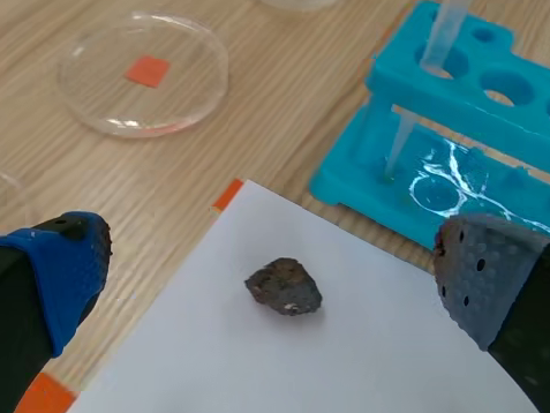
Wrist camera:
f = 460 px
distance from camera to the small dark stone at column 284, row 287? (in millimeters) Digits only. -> 165
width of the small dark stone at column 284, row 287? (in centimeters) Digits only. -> 2.1
